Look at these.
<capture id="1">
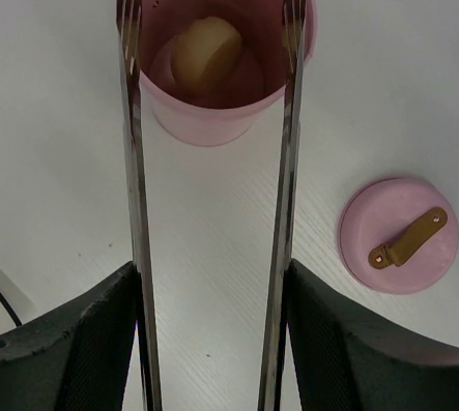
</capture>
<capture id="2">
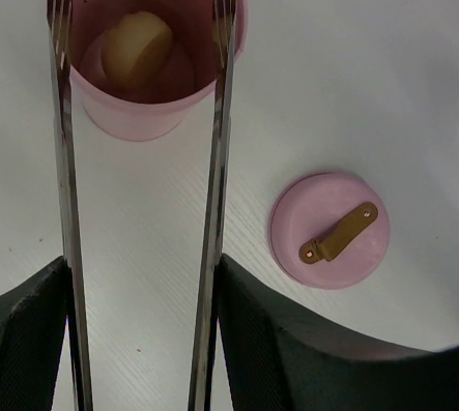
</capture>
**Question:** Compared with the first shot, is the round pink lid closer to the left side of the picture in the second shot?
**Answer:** Yes.

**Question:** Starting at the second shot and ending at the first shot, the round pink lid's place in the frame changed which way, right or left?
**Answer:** Right.

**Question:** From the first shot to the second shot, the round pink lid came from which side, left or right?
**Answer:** Right.

